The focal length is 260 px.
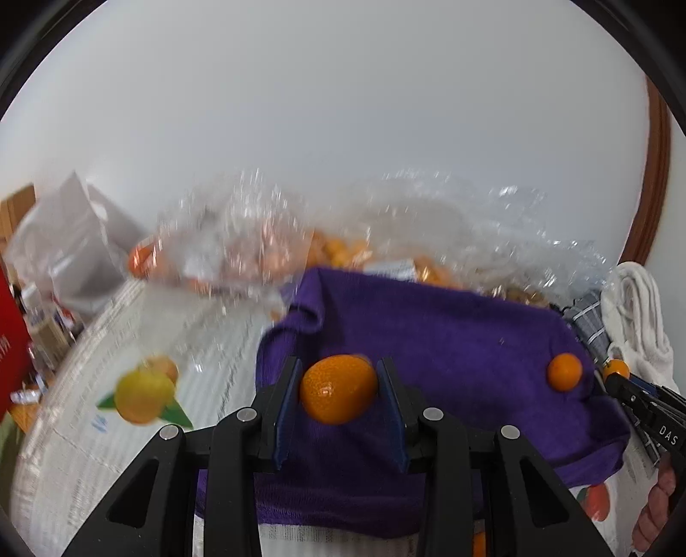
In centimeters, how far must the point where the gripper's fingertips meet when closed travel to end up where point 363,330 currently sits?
11.1

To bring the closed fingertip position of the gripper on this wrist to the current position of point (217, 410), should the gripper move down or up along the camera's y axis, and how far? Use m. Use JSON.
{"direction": "down", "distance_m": 0.044}

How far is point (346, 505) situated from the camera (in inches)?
3.74

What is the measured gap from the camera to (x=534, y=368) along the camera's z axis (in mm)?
222

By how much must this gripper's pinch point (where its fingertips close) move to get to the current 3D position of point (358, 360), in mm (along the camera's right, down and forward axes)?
(9, -7, -18)

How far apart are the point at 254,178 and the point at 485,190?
277 millimetres

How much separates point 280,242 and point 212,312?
0.095 metres

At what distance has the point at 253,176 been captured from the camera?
0.247 m

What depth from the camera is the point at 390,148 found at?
0.295 meters

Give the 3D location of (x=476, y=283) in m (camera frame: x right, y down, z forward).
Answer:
(0.160, -0.016, 0.277)

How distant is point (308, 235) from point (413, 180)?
15.2 centimetres

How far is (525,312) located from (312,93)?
378 mm

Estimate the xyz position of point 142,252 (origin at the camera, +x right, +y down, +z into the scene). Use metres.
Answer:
(-0.231, -0.053, 0.243)

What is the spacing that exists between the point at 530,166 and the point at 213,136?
469 millimetres

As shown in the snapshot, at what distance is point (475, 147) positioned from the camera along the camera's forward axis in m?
0.285

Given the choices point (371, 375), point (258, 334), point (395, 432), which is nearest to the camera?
point (395, 432)

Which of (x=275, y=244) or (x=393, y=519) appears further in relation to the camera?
(x=275, y=244)

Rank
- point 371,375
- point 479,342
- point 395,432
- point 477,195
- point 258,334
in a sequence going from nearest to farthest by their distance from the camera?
point 395,432 < point 371,375 < point 258,334 < point 479,342 < point 477,195

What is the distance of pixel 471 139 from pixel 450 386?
1.032ft

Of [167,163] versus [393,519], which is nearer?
[393,519]

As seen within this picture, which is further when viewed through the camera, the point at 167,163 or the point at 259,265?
the point at 167,163

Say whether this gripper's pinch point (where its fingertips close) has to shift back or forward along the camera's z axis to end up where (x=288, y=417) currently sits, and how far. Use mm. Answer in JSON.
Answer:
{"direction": "back", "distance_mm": 46}

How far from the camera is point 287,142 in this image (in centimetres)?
29.4

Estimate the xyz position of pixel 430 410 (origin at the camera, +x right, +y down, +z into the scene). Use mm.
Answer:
(30, 37, 77)

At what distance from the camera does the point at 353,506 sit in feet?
0.312

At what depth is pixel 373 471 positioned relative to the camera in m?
0.133

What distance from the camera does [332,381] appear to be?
0.102 meters
